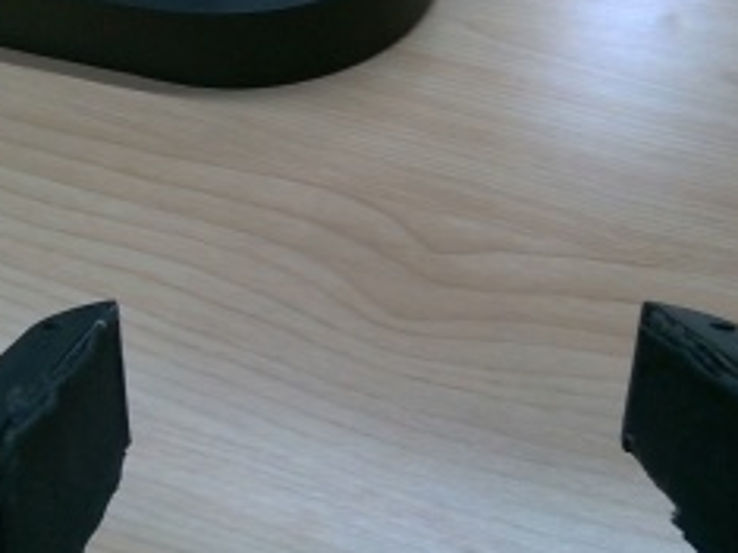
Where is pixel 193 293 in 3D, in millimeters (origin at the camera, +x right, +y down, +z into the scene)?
(-50, 5, 189)

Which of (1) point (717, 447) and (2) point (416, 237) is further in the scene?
(2) point (416, 237)

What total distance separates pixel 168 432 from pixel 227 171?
0.090 meters

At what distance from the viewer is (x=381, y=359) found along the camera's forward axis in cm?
17.7

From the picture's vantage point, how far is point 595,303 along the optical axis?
7.40 inches

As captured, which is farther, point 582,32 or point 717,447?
point 582,32

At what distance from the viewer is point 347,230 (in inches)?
8.01

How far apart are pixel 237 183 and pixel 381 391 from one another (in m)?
0.085

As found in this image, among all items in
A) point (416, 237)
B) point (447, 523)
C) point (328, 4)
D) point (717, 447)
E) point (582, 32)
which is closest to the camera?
point (717, 447)

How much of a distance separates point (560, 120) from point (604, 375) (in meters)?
0.095

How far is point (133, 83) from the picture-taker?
0.805 ft

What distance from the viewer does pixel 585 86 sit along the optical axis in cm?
24.2

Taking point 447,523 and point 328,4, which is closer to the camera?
point 447,523

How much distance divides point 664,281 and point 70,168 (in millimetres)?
184

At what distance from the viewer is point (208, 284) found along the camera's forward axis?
0.191 metres

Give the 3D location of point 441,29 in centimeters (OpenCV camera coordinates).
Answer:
(2.6, -9.2, 26.2)

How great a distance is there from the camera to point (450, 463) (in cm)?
16.1

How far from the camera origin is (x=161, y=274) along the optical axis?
0.633 ft

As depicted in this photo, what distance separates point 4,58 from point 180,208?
11.4cm

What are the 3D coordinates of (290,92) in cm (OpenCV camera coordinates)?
(-2.8, -6.4, 24.1)

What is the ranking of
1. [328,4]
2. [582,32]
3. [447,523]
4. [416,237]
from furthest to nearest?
1. [582,32]
2. [328,4]
3. [416,237]
4. [447,523]

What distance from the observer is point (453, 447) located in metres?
0.163

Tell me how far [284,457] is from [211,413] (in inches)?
0.87
